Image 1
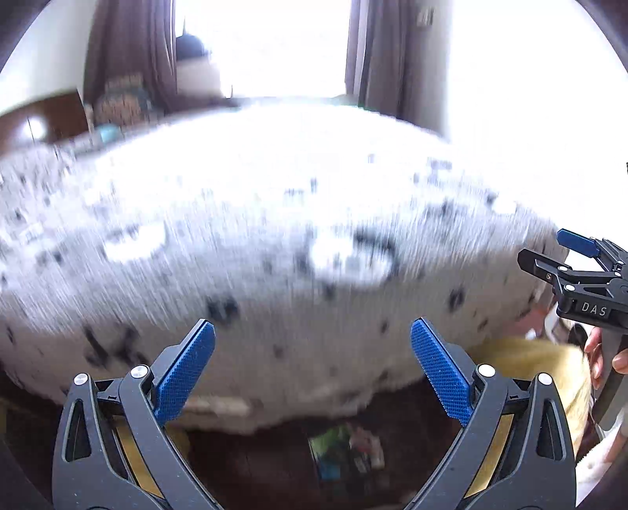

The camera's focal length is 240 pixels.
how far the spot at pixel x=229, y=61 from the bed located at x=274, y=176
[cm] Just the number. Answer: 164.7
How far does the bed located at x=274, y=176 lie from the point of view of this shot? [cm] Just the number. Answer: 39.7
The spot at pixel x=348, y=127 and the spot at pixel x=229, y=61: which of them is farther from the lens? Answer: spot at pixel x=229, y=61
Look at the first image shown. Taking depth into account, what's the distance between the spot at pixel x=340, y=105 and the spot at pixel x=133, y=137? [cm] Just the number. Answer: 149.1
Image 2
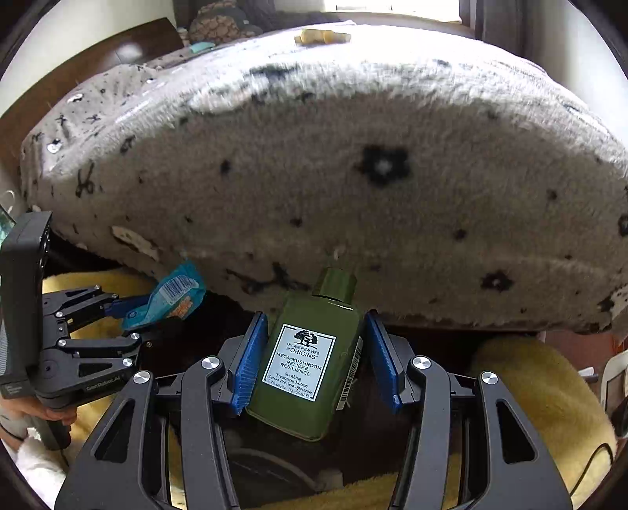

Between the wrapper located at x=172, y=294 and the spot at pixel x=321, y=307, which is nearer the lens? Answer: spot at pixel x=321, y=307
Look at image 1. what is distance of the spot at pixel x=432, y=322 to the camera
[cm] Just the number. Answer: 23.8
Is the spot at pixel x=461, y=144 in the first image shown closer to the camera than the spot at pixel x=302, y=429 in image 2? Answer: No
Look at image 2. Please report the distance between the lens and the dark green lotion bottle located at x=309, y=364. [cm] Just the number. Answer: 9.4
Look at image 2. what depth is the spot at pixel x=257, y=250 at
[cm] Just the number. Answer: 19.2
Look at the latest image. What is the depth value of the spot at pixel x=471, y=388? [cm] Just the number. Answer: 6.3
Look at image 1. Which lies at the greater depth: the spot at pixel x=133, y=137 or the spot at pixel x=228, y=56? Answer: spot at pixel x=228, y=56
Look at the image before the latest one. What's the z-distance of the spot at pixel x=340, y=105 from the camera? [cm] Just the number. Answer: 165.9
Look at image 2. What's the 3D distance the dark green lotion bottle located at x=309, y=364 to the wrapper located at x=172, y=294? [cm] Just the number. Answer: 13.7
